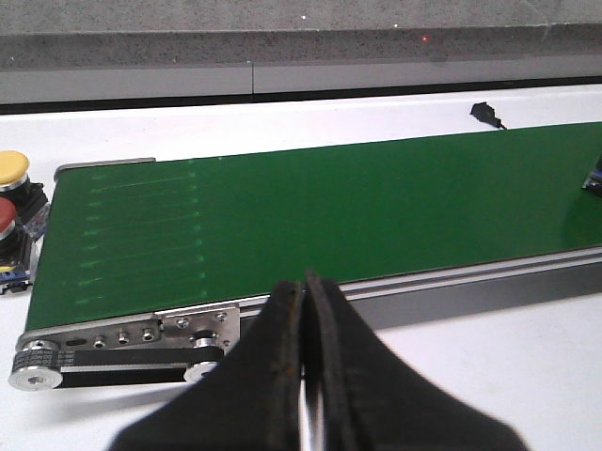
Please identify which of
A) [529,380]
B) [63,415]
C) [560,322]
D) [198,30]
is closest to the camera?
[63,415]

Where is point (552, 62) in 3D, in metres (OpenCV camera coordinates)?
(0.348, -0.200, 0.651)

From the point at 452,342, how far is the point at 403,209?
4.44 inches

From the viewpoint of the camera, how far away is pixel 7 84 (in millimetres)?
522

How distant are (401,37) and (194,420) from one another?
0.58 metres

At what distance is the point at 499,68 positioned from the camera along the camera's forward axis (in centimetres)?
64.2

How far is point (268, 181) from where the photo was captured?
0.39m

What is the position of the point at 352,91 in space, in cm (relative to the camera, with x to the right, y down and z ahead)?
(6.7, -15.4, 62.2)

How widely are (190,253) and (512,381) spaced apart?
0.848 feet

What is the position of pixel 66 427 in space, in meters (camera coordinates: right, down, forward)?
(-0.156, 0.146, 0.309)

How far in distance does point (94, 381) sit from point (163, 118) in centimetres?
34.4

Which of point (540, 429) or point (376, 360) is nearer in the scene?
point (376, 360)

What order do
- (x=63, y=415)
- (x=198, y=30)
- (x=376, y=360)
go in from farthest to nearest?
(x=198, y=30) → (x=63, y=415) → (x=376, y=360)

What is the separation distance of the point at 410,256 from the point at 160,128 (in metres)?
0.34

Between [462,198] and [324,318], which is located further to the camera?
[462,198]

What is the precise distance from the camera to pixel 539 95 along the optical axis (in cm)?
65.3

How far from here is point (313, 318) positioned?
96 mm

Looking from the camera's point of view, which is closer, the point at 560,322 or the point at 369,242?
the point at 369,242

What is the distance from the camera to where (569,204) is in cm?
39.1

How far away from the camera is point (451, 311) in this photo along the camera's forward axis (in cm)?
38.8

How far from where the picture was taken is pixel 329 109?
597 millimetres

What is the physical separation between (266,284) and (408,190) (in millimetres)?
153

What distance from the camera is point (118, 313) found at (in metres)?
0.29
